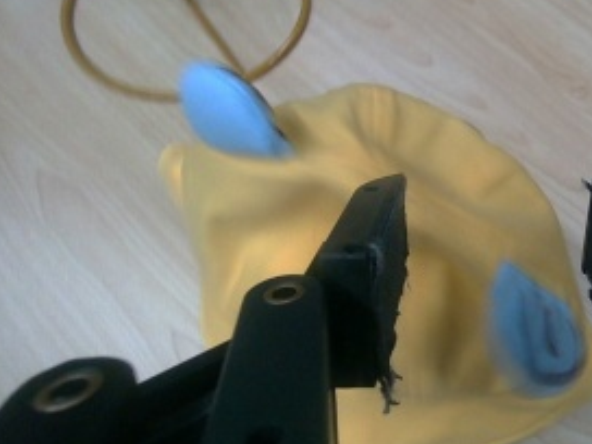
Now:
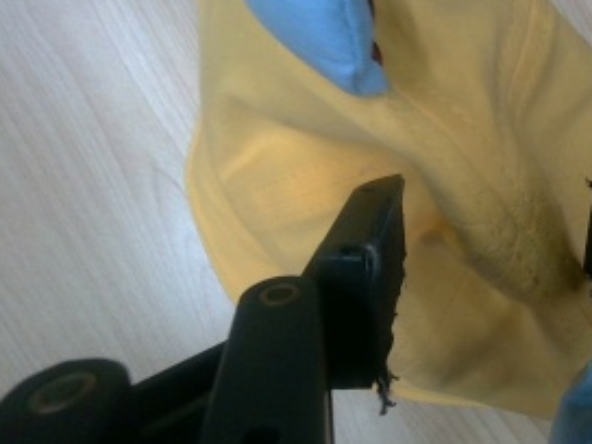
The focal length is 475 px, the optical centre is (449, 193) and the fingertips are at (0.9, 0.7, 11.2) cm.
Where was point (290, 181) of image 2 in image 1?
[272, 264]
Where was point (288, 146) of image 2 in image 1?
[261, 245]
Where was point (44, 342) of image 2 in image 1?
out of view
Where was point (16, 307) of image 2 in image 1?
out of view
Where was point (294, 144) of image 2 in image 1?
[265, 240]
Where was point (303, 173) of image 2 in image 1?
[278, 253]
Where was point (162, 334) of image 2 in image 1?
out of view
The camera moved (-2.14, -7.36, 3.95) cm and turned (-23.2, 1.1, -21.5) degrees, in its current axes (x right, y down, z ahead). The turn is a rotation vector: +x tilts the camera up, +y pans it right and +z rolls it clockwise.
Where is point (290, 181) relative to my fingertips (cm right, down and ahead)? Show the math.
Match in image 1: (272, 264)
Lens distortion: small
Corrected for the turn = (272, 264) rotated by (23.2, -1.1, 21.5) degrees = (275, -5)
Parallax in y = -5 − 181 = -186 px
Pixels from centre = -5 − 193 = -198 px
Depth = (focal length × move down − pixels from centre × move ahead) / parallax = (475 × (-7.36) − (-198) × 3.95) / (-186) = (-3496 − (-782.1)) / (-186) = -2713.9 / (-186) = 14.6 cm
Right of the camera = (x − centre x) × depth / focal length = (290 − 449) × 14.6 / 475 = -4.9 cm
Down from the camera = (y − centre y) × depth / focal length = (181 − 193) × 14.6 / 475 = -0.4 cm
Offset = (right, down, depth) − fingertips = (-4.9, -0.4, 14.6) − (0.9, 0.7, 11.2) = (-5.8, -1.1, 3.4) cm
Between the fingers? no
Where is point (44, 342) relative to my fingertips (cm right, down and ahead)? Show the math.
Match in image 1: out of view, so can't triangulate
Depth ≈ 19.3 cm
Right of the camera ≈ -16.6 cm
Down from the camera ≈ 6.2 cm
Offset = (right, down, depth) − fingertips = (-16.6, 6.2, 19.3) − (0.9, 0.7, 11.2) = (-17.5, 5.5, 8.1) cm
Between the fingers? no
